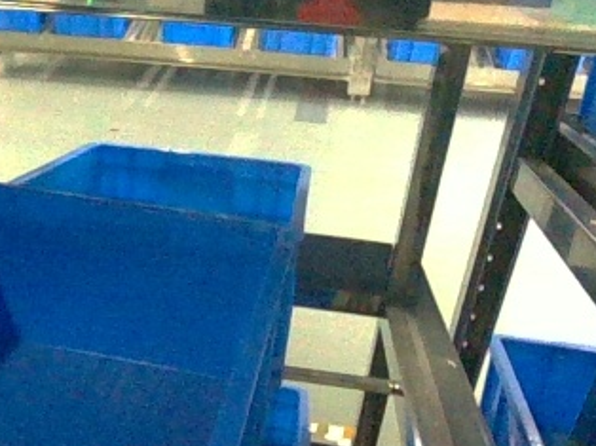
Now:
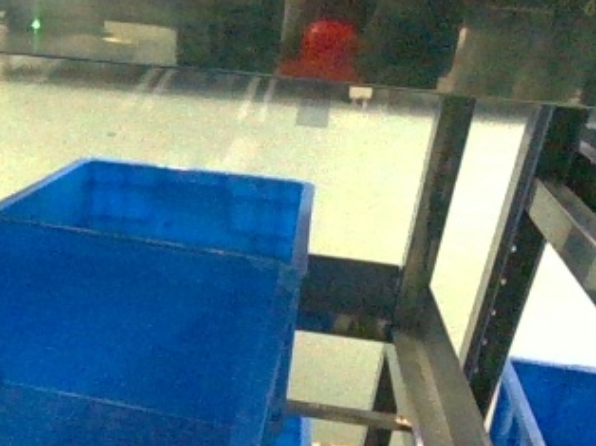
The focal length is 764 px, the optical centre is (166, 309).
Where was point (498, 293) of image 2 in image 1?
[484, 270]
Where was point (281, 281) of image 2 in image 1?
[279, 242]
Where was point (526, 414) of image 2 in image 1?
[513, 386]
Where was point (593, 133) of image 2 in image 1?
[572, 117]
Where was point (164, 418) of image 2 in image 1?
[171, 374]
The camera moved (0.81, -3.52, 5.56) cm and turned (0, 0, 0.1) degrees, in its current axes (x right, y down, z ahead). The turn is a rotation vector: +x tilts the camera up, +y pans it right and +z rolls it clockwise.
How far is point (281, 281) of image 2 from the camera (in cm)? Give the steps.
In image 1: (279, 242)
Lens distortion: small
With the camera's turn undone = (279, 242) rotated by (0, 0, -0.1) degrees = (279, 242)
Parallax in y = 242 - 281 = -39 px
Pixels from centre = 242 - 309 = -67 px
Depth = (focal length × move down - pixels from centre × move ahead) / parallax = (764 × (-3.52) - (-67) × 5.56) / (-39) = (-2689.28 - (-372.52)) / (-39) = -2316.76 / (-39) = 59.4 cm
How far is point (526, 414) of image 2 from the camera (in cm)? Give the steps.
In image 1: (513, 386)
Lens distortion: small
With the camera's turn undone = (513, 386) rotated by (0, 0, -0.1) degrees = (513, 385)
Parallax in y = 385 - 414 = -29 px
Pixels from centre = 385 - 309 = 76 px
Depth = (focal length × move down - pixels from centre × move ahead) / parallax = (764 × (-3.52) - 76 × 5.56) / (-29) = (-2689.28 - 422.56) / (-29) = -3111.84 / (-29) = 107.3 cm
